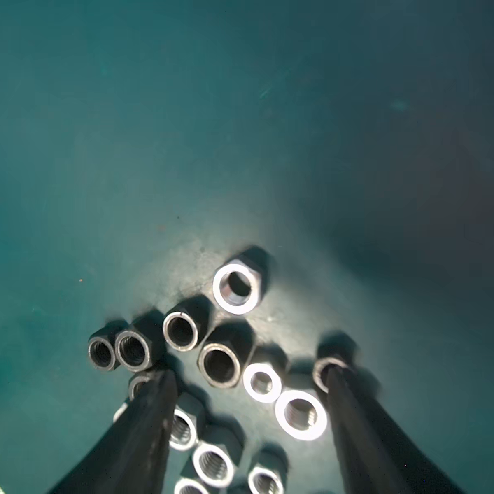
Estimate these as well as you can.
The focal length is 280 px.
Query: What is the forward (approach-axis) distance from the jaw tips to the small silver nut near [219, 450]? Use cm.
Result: Roughly 2.3 cm.
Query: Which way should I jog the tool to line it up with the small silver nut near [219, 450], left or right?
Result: Left.
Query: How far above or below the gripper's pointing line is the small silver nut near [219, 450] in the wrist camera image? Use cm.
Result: Down by 6.9 cm.
